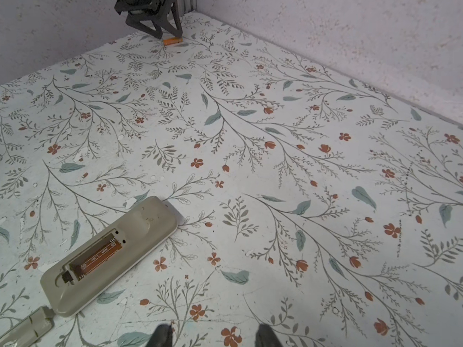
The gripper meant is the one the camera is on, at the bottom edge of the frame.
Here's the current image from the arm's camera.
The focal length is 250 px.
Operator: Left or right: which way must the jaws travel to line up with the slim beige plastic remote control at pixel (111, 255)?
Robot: left
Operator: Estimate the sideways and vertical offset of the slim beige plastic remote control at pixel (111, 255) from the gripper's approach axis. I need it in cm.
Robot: left by 9 / down by 7
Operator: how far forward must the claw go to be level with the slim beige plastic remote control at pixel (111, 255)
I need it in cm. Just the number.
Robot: 13
